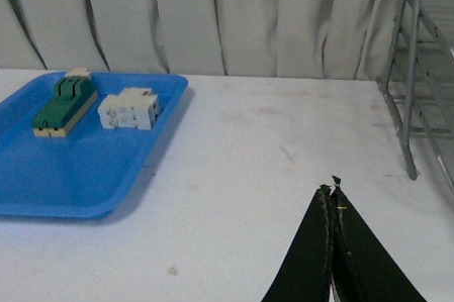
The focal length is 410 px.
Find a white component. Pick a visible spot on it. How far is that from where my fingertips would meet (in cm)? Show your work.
Where the fingertips would meet: at (322, 188), depth ≈ 10.2 cm
White component: at (132, 108), depth ≈ 56.8 cm
Forward = object depth - fingertip depth = 56.8 - 10.2 = 46.6 cm
Right of the fingertips ≈ -22.6 cm
Down from the fingertips ≈ -1.5 cm
Straight-line distance = √(forward² + right² + down²) = √(46.6² + (-22.6)² + (-1.5)²) = 51.8 cm
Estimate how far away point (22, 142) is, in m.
0.56
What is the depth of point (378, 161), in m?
0.54
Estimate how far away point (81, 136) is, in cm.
57.4
